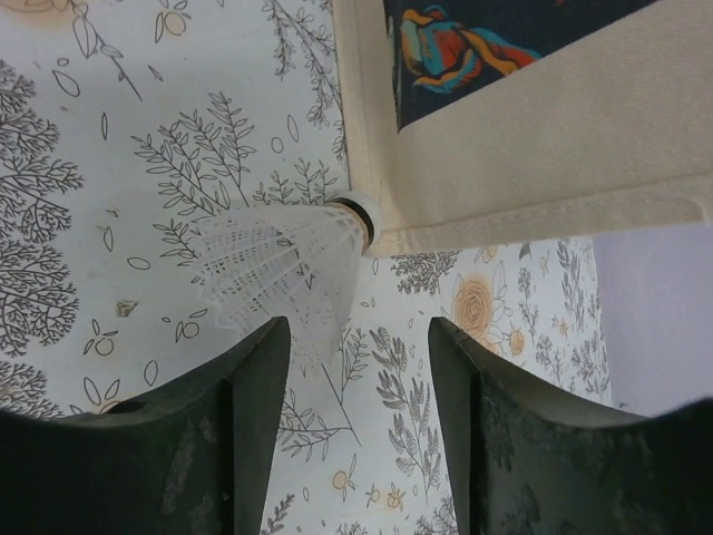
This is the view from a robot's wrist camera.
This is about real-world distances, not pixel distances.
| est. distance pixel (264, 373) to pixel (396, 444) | 142 millimetres |
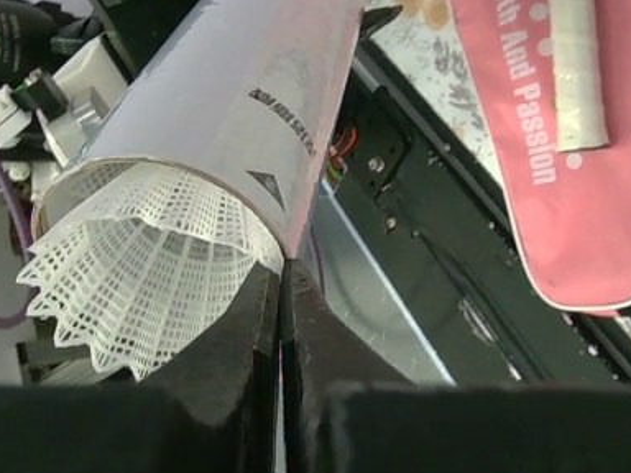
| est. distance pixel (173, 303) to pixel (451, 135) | 397 millimetres |
